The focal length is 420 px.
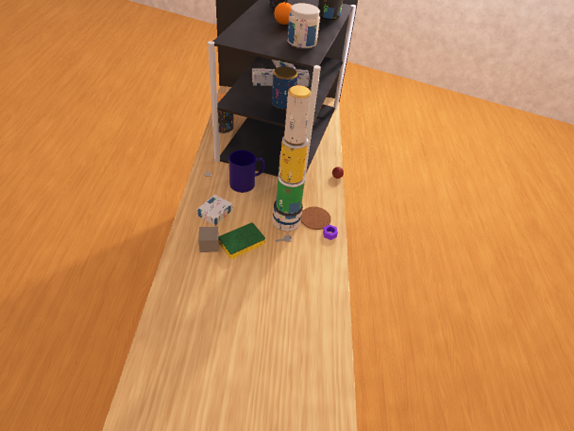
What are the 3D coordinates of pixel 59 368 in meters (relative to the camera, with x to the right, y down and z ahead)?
(-0.846, 0.565, 1.613)

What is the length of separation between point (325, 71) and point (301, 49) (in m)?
0.37

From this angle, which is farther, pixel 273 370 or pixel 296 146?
pixel 296 146

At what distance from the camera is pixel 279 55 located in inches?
45.30

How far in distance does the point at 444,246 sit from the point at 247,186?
128.8cm

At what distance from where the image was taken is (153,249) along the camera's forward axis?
2.04 m

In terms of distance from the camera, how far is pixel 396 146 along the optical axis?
2.78 metres

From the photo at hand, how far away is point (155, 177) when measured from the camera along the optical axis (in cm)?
239.0

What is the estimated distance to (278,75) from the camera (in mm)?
1259

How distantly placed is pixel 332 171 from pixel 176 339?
739mm

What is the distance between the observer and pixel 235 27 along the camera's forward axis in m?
1.25

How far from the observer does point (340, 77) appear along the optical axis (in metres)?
1.65

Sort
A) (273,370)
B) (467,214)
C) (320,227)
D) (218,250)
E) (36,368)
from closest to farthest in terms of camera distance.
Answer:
(273,370) → (218,250) → (320,227) → (36,368) → (467,214)

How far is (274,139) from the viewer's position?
1.56 m

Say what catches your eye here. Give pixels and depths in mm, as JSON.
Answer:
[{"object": "mug", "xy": [244, 174], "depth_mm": 1305}, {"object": "can", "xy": [293, 161], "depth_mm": 1074}, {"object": "coaster", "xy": [315, 217], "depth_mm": 1298}, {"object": "jar", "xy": [303, 25], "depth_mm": 1140}]

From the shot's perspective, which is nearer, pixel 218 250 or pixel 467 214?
pixel 218 250

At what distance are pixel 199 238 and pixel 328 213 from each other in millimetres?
405

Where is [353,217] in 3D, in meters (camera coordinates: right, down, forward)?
(0.360, 0.011, 2.283)
